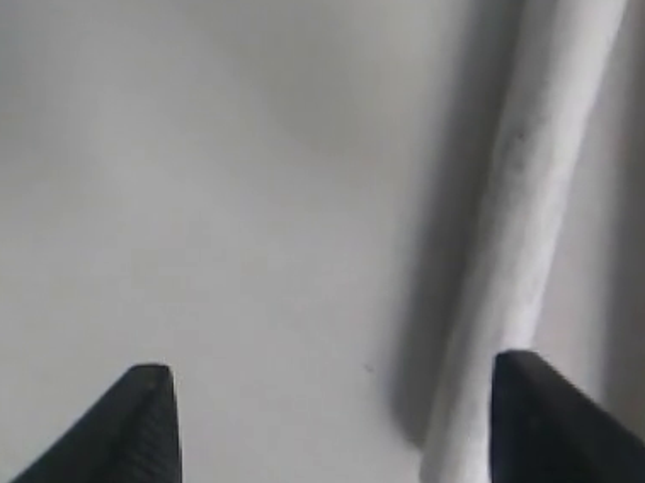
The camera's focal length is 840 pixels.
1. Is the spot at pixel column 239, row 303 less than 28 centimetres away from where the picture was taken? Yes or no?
yes
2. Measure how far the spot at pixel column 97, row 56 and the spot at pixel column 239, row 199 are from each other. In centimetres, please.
roughly 3.4 centimetres
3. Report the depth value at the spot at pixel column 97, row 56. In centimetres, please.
I'd say 14.1 centimetres.
